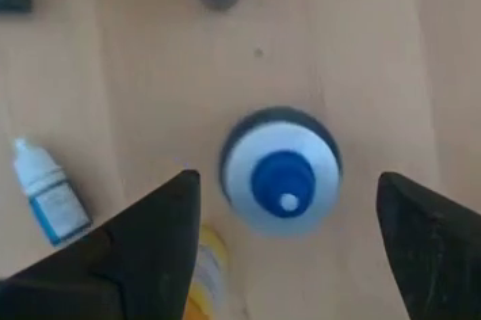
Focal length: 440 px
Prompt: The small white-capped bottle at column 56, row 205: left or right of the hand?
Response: Left

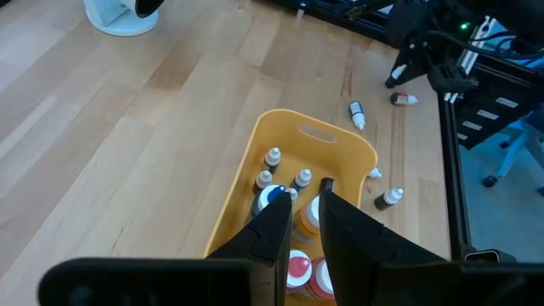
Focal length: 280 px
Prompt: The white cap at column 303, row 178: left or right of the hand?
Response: Right

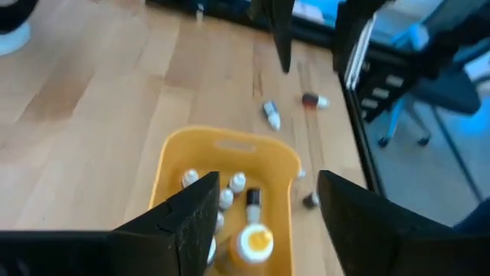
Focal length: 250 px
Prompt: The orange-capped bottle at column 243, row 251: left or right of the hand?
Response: Left

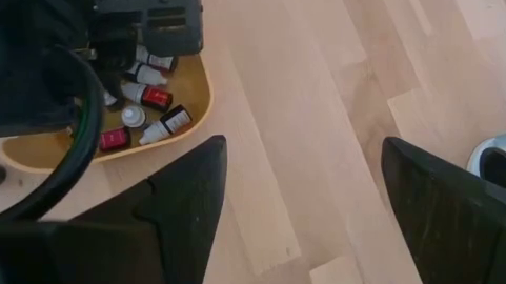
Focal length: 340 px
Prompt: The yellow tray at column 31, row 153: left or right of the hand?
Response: Left

